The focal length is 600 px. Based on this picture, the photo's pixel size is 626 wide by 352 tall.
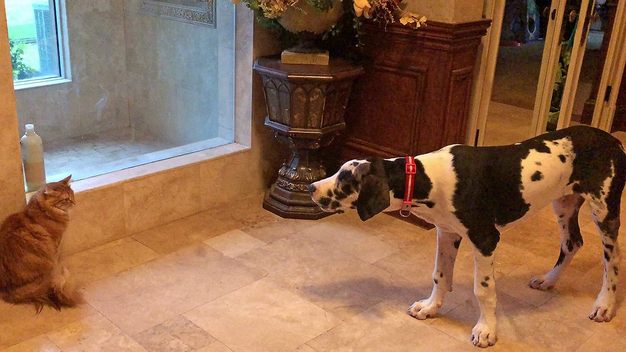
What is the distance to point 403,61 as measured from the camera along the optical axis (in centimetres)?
318

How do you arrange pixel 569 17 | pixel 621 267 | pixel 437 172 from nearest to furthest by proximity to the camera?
1. pixel 437 172
2. pixel 621 267
3. pixel 569 17

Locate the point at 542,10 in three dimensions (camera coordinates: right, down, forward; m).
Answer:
(1.44, -1.04, 3.84)

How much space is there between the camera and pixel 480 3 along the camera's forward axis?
3.12 metres

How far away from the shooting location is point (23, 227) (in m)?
2.38

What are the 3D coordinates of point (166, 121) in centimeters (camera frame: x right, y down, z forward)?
(-89, -33, 365)

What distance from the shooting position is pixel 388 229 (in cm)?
324

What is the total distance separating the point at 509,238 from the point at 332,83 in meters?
1.25

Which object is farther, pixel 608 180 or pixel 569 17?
pixel 569 17

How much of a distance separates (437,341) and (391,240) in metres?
0.87

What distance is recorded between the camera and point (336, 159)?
12.0 feet

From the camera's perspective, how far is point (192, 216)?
10.7ft

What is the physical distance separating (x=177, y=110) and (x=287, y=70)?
0.97m

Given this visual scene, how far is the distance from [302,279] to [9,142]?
1.37 metres

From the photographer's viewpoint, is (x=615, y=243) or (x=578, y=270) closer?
(x=615, y=243)

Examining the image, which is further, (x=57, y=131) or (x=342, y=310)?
(x=57, y=131)

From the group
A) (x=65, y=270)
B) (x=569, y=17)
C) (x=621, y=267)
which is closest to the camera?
(x=65, y=270)

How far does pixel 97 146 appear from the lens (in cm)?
331

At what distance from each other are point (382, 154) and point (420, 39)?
67cm

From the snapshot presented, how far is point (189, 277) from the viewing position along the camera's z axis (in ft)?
8.78

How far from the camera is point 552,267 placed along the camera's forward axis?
2860mm

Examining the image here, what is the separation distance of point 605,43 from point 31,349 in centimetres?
448

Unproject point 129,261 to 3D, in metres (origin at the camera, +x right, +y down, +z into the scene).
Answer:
(-0.85, 0.40, 2.77)
